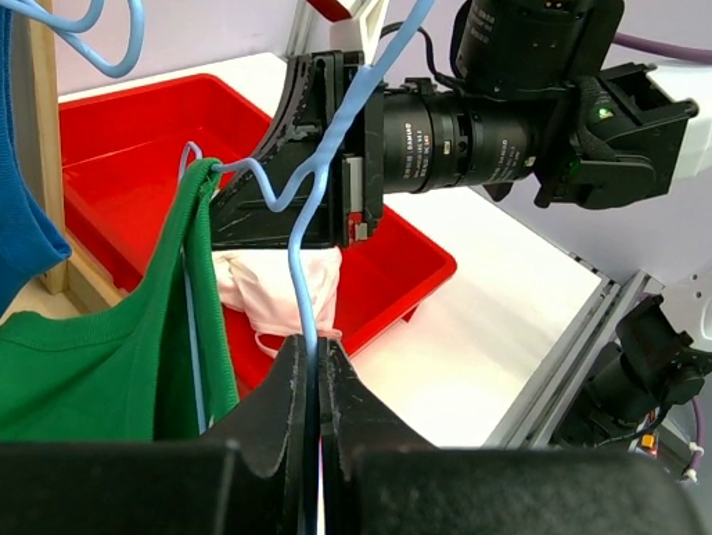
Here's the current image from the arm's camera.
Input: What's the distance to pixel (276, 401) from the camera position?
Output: 94 mm.
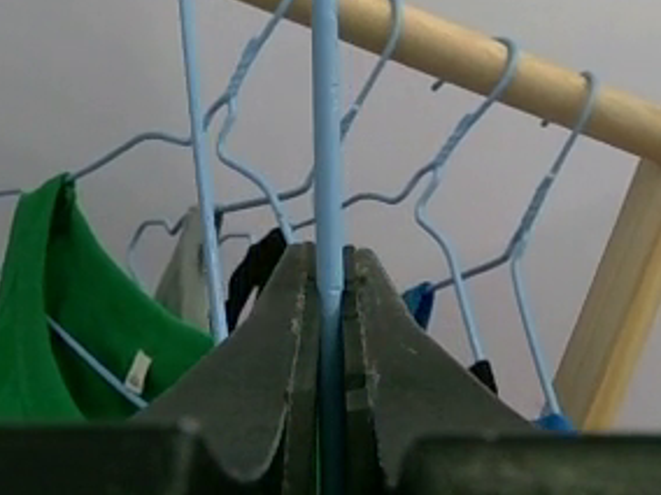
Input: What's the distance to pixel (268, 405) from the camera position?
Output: 86 mm.
